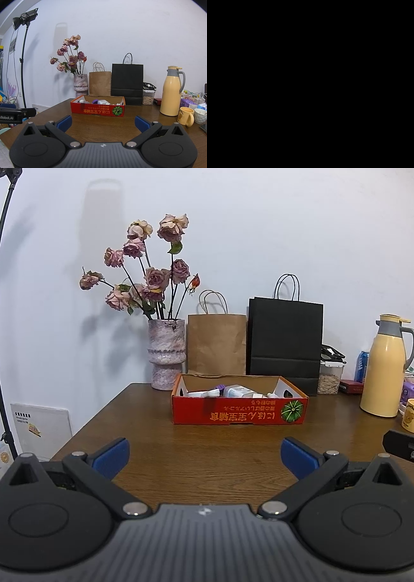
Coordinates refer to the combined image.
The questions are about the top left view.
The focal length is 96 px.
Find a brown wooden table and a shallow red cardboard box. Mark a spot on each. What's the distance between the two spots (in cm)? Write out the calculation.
Brown wooden table: pixel (102, 124), depth ~ 44.4 cm
Shallow red cardboard box: pixel (97, 111), depth ~ 54.0 cm
Offset in the image plane ~ 5.3 cm
Depth offset = 54.0 - 44.4 = 9.6 cm
Straight-line distance = sqrt(offset in the image plane**2 + depth offset**2) = sqrt(5.3**2 + 9.6**2) = 11.0 cm
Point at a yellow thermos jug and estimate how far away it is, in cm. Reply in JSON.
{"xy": [171, 93], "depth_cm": 46.9}
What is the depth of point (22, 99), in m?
1.197
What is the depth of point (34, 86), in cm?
107.7
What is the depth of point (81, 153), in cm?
4.7
